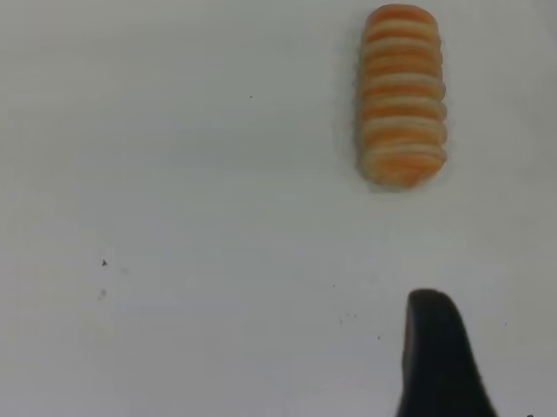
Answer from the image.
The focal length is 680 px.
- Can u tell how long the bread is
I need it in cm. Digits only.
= 14.3
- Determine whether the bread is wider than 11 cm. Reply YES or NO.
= NO
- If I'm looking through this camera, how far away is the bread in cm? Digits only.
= 48.6
